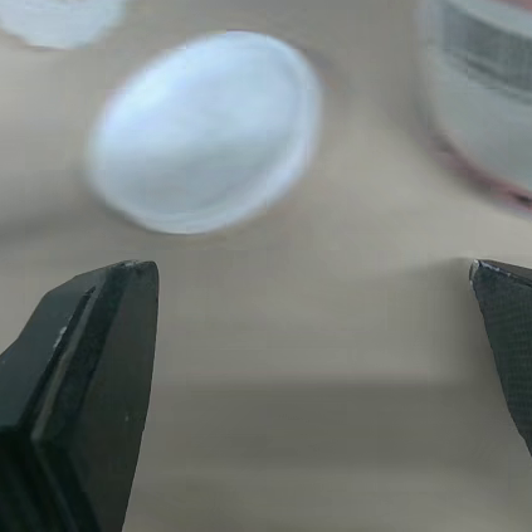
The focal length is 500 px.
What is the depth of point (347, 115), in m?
0.124
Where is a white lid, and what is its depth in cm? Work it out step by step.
Pixel: (206, 136)
Edges: (105, 200), (312, 70)
Apparent size = √((312 − 105)² + (200 − 70)²) = 244 px
True size ≈ 6.1 cm
Depth = focal length × true size ÷ apparent size = 500 × 6.1 ÷ 244 = 12.5 cm
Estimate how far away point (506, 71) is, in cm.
8.0
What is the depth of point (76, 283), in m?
0.078
